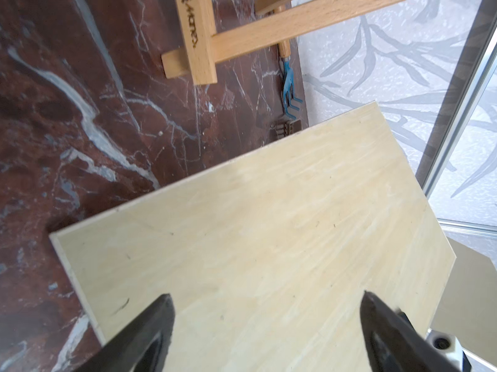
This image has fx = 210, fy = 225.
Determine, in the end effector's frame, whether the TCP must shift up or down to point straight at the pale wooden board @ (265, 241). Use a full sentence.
In the tool frame, pointing straight at the pale wooden board @ (265, 241) requires the gripper to move down.

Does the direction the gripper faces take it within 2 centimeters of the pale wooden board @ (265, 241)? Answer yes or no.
No

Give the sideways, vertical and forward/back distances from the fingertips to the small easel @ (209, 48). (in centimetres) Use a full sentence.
In the end effector's own frame, reaching the small easel @ (209, 48) takes a move of 4.4 centimeters left, 10.4 centimeters up and 13.0 centimeters forward.

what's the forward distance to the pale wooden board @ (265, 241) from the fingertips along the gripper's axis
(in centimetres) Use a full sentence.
Depth-wise, along the approach, the pale wooden board @ (265, 241) lies in front of the fingers by 9.0 centimeters.

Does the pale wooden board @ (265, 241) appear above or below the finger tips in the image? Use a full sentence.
In the image, the pale wooden board @ (265, 241) is above the finger tips.

